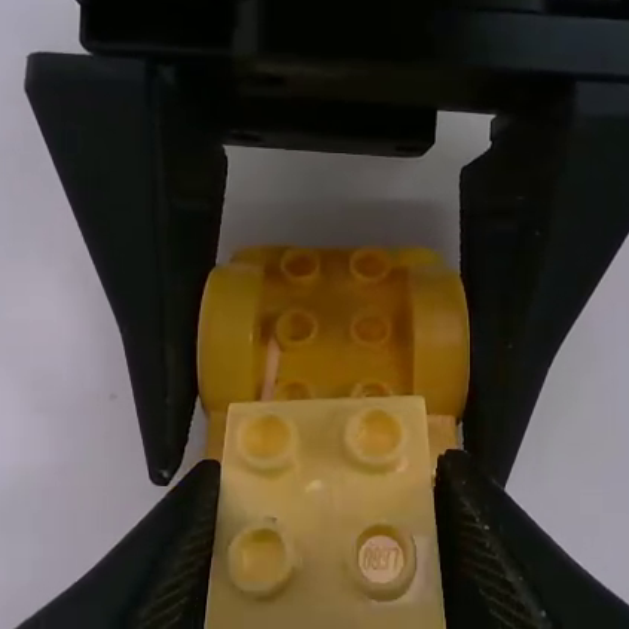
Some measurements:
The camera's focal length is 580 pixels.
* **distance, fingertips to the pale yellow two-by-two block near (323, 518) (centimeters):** 0.6
